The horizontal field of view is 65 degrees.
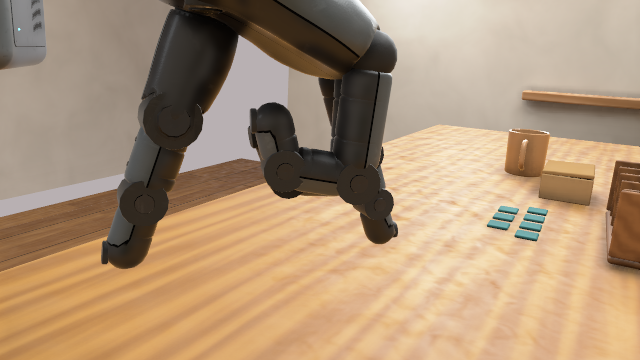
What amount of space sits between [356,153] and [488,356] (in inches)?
13.29

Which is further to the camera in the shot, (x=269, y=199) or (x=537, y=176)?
(x=537, y=176)

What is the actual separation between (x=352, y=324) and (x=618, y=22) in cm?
270.7

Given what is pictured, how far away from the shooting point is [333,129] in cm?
20.7

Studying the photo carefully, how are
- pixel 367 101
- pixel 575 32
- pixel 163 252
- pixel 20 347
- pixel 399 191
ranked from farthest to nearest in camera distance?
pixel 575 32
pixel 399 191
pixel 163 252
pixel 20 347
pixel 367 101

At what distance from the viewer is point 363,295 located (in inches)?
21.45

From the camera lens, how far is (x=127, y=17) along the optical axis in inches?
151.46

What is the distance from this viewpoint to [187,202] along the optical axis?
3.38m

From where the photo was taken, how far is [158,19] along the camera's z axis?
13.499 ft

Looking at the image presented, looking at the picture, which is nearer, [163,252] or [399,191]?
[163,252]

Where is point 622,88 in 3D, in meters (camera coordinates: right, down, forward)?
(1.554, -0.470, 2.597)

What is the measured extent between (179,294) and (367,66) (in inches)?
16.45

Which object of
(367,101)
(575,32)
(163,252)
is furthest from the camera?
(575,32)

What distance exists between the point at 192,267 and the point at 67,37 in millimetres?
3429

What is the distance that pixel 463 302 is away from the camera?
0.54 m

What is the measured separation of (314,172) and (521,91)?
9.582 feet

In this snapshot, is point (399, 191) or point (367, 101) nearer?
point (367, 101)

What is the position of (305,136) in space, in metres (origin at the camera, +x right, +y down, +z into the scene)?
(-0.102, -0.306, 3.551)

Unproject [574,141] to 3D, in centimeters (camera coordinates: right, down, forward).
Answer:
(89.9, -13.6, 178.5)

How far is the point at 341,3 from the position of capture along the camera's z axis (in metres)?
0.16

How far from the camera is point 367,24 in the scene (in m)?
0.17

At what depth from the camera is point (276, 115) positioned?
0.572ft

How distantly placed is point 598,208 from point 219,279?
2.403 ft
